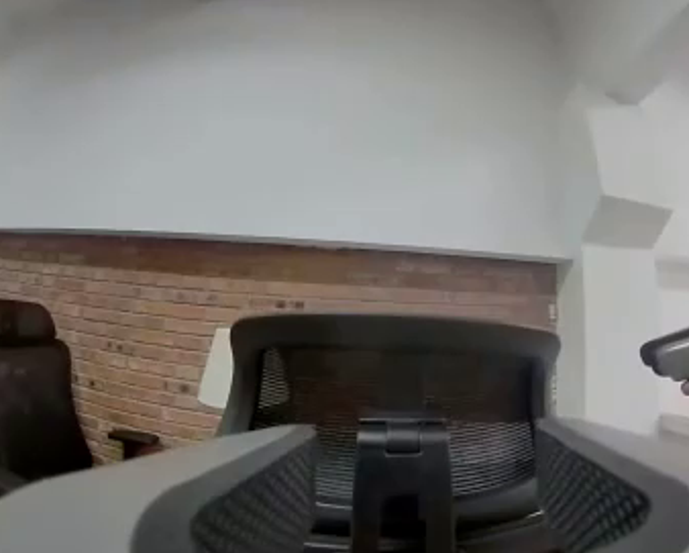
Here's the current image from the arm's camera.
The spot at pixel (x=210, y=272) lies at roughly 1.147 m from the camera.
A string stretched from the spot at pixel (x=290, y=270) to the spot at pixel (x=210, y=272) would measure 0.305 m.
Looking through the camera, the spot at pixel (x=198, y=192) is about 1.065 m away.
